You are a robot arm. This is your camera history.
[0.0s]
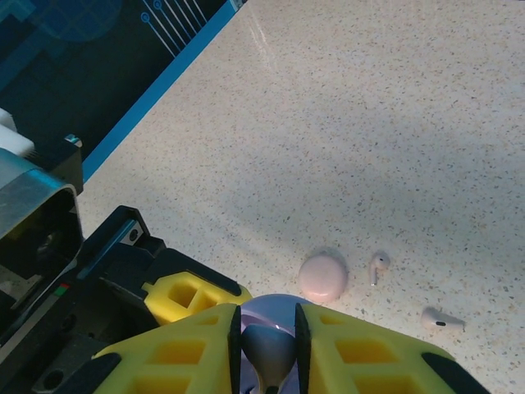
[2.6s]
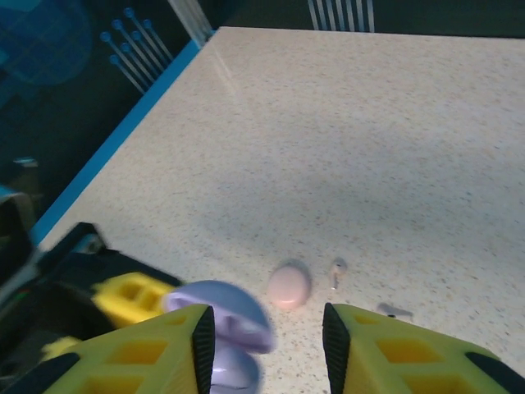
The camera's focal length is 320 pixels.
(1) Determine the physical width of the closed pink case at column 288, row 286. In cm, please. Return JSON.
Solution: {"result_cm": 4.7}
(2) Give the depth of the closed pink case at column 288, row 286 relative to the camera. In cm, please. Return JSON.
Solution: {"result_cm": 35.8}
